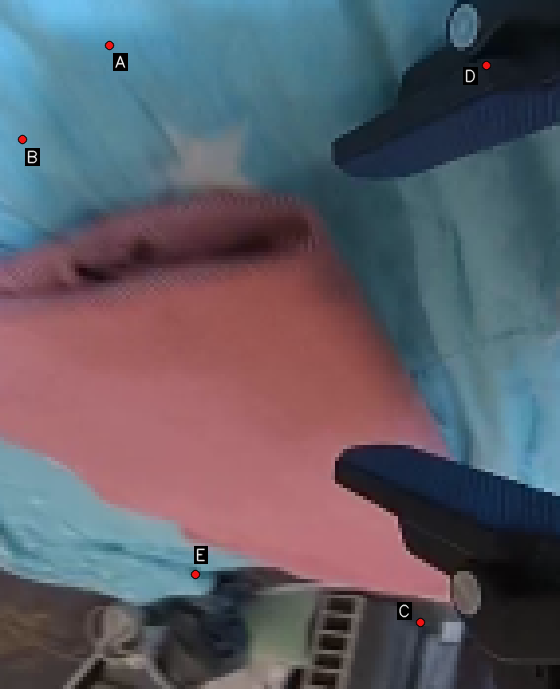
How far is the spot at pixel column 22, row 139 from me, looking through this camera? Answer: 14.3 cm
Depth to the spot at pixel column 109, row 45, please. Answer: 11.8 cm
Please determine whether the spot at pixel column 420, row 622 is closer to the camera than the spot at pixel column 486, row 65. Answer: No
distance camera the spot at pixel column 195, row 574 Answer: 120.7 cm
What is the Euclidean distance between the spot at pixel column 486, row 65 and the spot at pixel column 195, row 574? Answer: 126.2 cm
